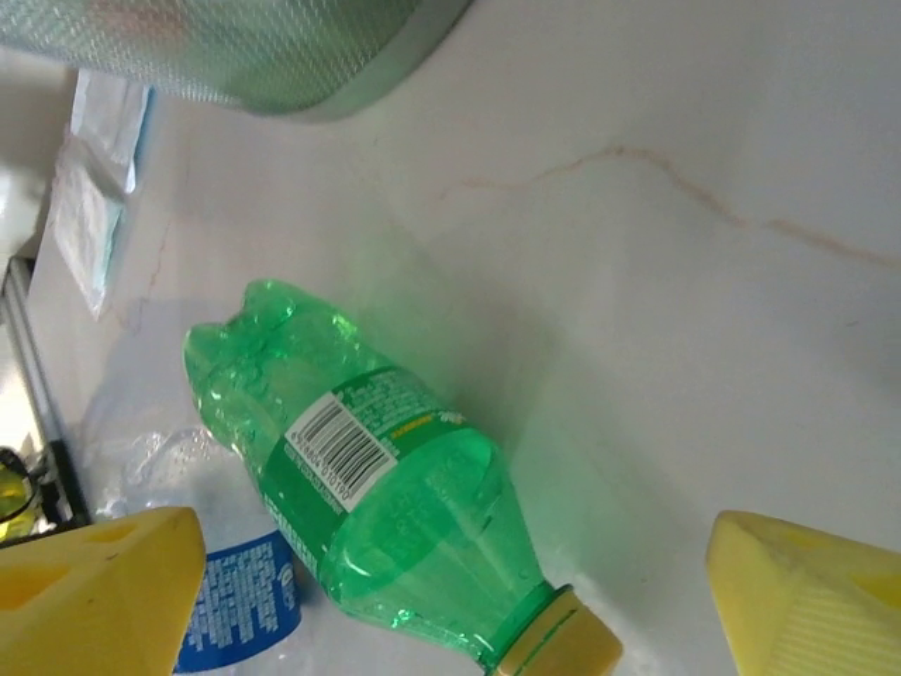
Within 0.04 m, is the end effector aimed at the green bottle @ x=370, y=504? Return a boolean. true
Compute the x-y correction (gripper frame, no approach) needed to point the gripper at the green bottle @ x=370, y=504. left: 0.020 m and down: 0.022 m
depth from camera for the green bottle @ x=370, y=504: 0.131 m
